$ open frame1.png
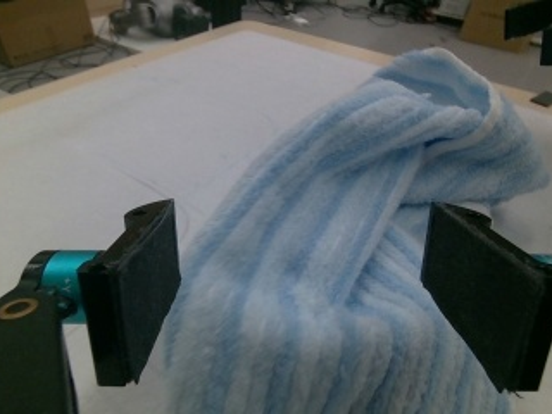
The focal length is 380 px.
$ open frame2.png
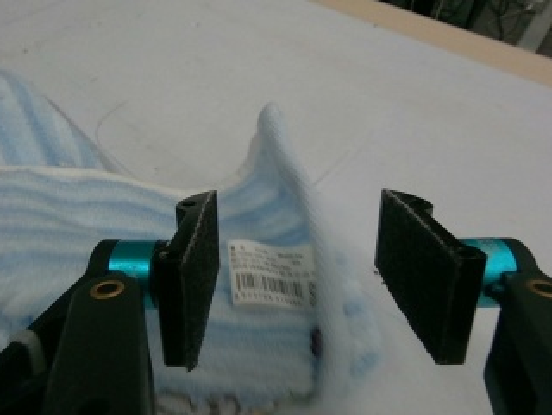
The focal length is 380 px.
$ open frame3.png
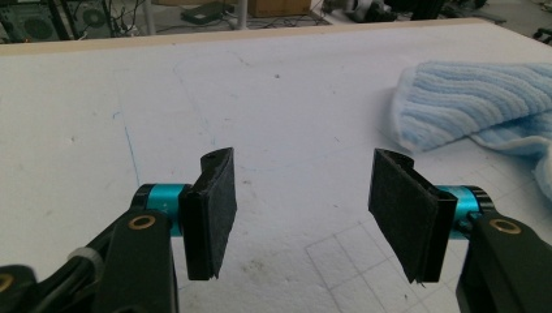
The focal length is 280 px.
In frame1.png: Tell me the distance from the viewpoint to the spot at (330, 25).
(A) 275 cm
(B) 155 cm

(A) 275 cm

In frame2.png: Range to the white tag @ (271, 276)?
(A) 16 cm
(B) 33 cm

(A) 16 cm

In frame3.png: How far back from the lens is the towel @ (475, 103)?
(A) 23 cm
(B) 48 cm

(A) 23 cm

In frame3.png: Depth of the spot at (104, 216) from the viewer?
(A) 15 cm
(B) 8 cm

(A) 15 cm

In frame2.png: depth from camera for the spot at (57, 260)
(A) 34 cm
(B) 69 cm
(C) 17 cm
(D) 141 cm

(C) 17 cm

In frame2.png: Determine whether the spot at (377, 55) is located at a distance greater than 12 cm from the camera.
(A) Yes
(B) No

(A) Yes

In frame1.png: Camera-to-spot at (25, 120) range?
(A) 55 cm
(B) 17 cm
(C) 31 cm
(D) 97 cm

(C) 31 cm

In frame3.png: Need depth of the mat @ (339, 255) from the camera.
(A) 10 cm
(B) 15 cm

(B) 15 cm

